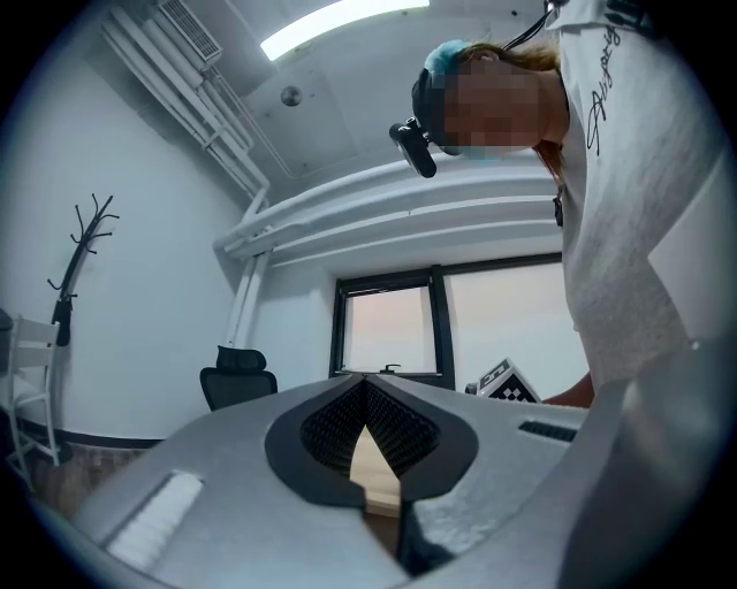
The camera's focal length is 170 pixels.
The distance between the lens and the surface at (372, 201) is 1.091 m.
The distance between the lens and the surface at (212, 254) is 1.440 m.
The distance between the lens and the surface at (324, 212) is 1.215 m.
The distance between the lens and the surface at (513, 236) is 1.010 m.
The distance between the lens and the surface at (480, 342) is 1.143 m.
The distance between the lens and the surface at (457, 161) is 0.764 m.
